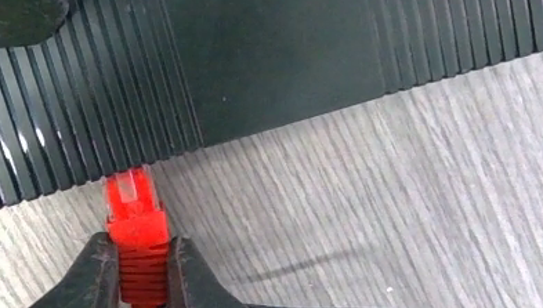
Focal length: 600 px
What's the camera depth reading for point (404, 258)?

About 16.3cm

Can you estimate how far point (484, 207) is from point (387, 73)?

About 5.8cm

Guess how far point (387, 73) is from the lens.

About 12.6cm

